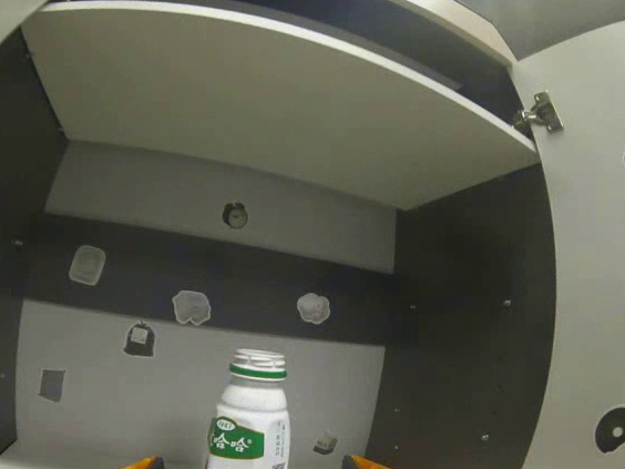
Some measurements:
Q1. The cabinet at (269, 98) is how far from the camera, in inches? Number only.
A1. 12.4

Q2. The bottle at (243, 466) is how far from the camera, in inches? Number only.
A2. 6.6

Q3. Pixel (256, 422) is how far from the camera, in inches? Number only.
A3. 7.0

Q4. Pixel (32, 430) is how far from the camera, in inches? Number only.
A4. 10.1

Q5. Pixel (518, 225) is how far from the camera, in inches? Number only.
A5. 13.4

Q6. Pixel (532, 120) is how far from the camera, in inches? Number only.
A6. 12.9

